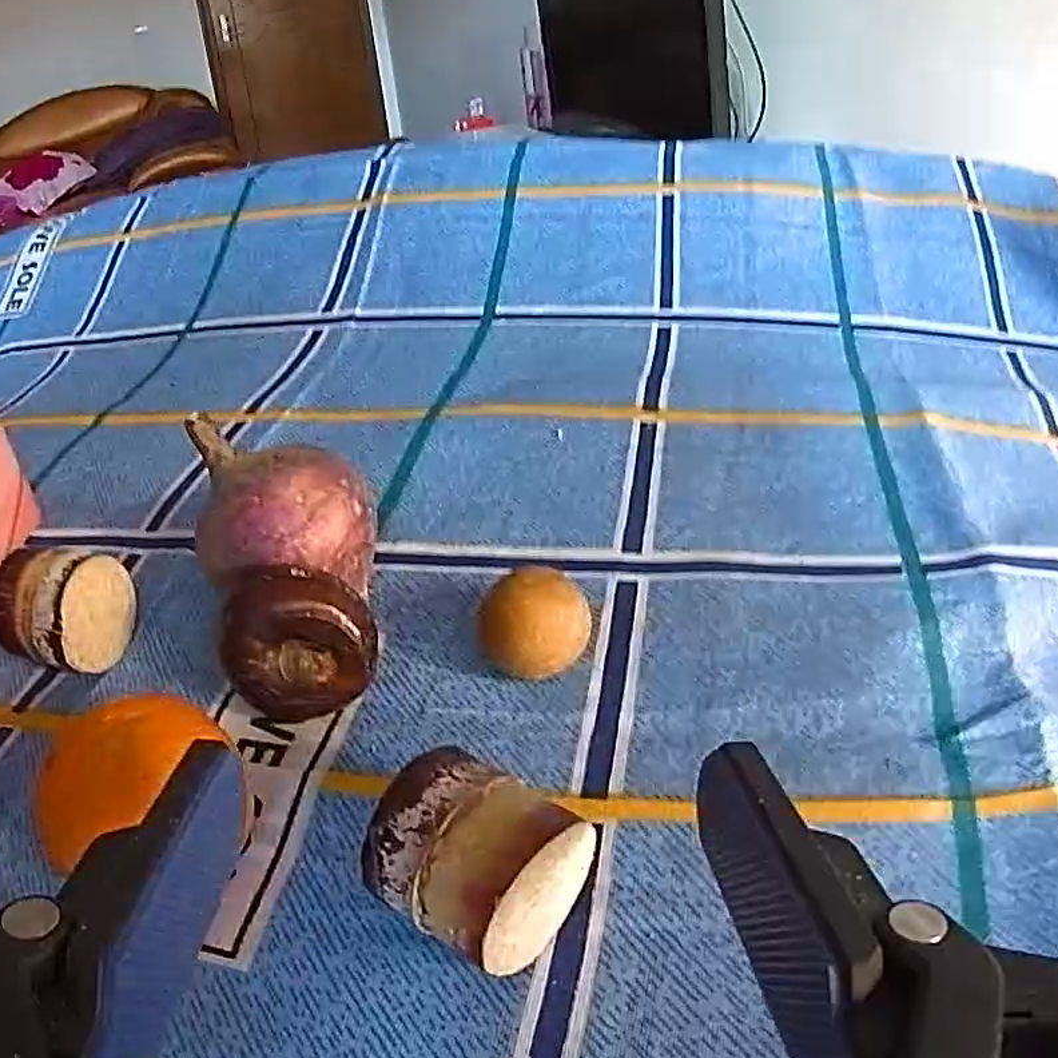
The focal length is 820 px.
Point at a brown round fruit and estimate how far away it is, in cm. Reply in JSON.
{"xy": [536, 617], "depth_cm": 18.2}
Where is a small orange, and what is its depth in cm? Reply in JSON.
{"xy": [106, 767], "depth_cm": 14.2}
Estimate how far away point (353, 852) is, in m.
0.160
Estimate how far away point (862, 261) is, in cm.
32.4
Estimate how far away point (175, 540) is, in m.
0.255
